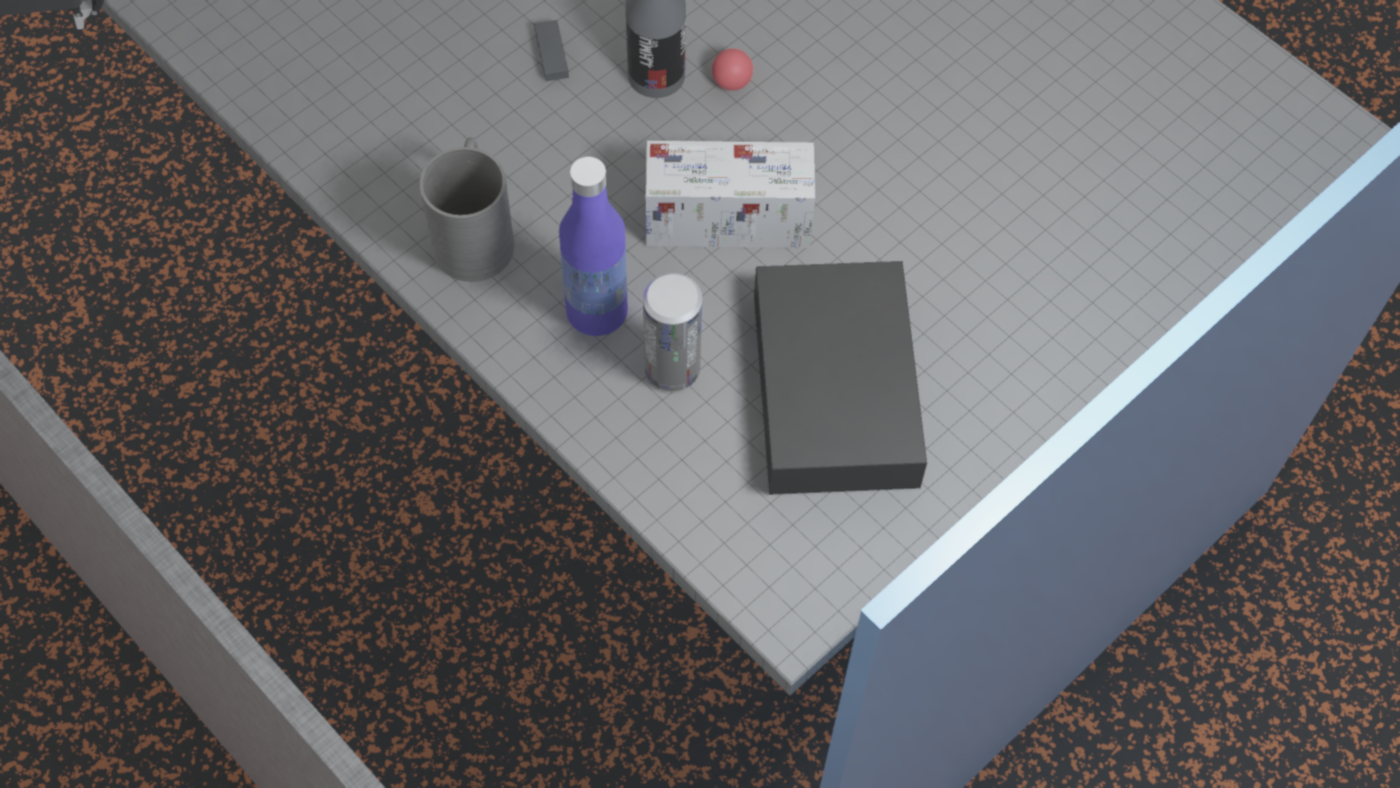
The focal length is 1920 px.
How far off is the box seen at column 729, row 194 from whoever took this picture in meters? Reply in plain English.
Somewhere near 1.82 m.
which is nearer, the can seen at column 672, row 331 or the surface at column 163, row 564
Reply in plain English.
It looks like the surface at column 163, row 564 is nearer.
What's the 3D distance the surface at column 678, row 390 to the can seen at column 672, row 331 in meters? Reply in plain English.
About 0.11 m.
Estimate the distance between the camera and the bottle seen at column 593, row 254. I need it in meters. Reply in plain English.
I'd say 1.72 m.
